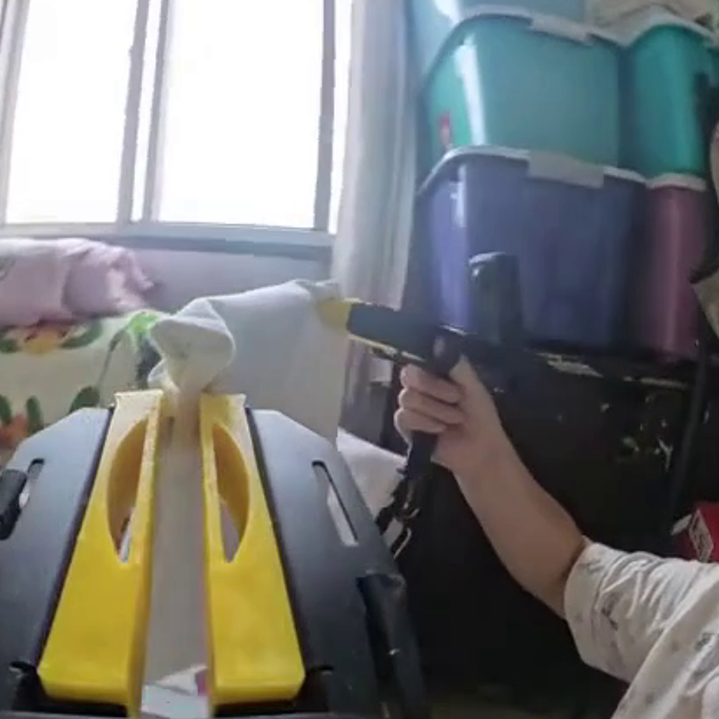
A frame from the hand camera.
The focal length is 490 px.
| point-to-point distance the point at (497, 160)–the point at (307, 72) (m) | 1.46 |
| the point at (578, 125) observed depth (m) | 1.14 |
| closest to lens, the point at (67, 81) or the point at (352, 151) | point at (352, 151) |
